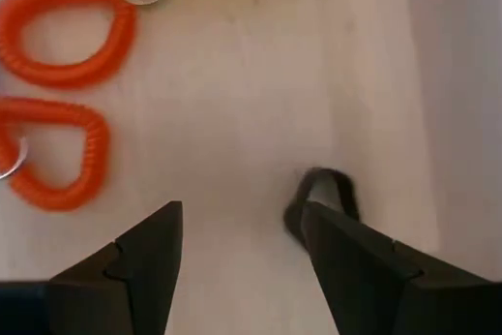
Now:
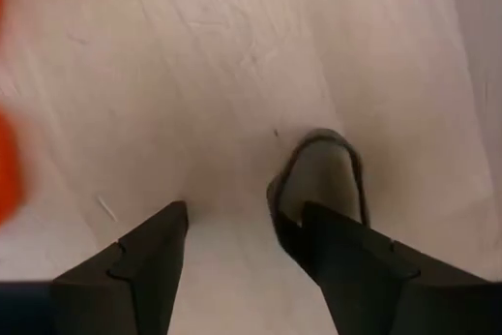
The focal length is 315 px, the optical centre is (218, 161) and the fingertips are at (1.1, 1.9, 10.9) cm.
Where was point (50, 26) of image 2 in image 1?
[156, 71]
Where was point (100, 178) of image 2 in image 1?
[163, 181]
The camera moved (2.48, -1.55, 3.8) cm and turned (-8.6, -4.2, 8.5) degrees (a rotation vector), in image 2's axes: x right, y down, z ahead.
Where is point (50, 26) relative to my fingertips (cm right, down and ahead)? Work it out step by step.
Match in image 1: (156, 71)
Lens distortion: small
With the camera's turn undone = (156, 71) rotated by (8.6, 4.2, -8.5) degrees = (160, 28)
Parallax in x = 160 - 50 = 110 px
Pixels from centre = 160 - 218 = -58 px
Depth = (focal length × move right - pixels from centre × move ahead) / parallax = (315 × 2.48 - (-58) × 3.8) / 110 = (781.2 - (-220.4)) / 110 = 1001.6 / 110 = 9.1 cm
Right of the camera = (x - centre x) × depth / focal length = (50 - 218) × 9.1 / 315 = -4.9 cm
Down from the camera = (y - centre y) × depth / focal length = (26 - 161) × 9.1 / 315 = -3.9 cm
From the fingertips = (right, down, depth) - fingertips = (-4.9, -3.9, 9.1) - (1.1, 1.9, 10.9) = (-6.0, -5.8, -1.8) cm
Would the fingertips close on that exact spot? no
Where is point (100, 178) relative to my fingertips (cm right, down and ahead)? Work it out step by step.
Match in image 1: (163, 181)
Lens distortion: small
With the camera's turn undone = (163, 181) rotated by (8.6, 4.2, -8.5) degrees = (187, 140)
Parallax in x = 187 - 100 = 87 px
Pixels from centre = 187 - 218 = -31 px
Depth = (focal length × move right - pixels from centre × move ahead) / parallax = (315 × 2.48 - (-31) × 3.8) / 87 = (781.2 - (-117.8)) / 87 = 899 / 87 = 10.3 cm
Right of the camera = (x - centre x) × depth / focal length = (100 - 218) × 10.3 / 315 = -3.9 cm
Down from the camera = (y - centre y) × depth / focal length = (178 - 161) × 10.3 / 315 = 0.6 cm
From the fingertips = (right, down, depth) - fingertips = (-3.9, 0.6, 10.3) - (1.1, 1.9, 10.9) = (-5.0, -1.3, -0.6) cm
Would the fingertips close on that exact spot? maybe
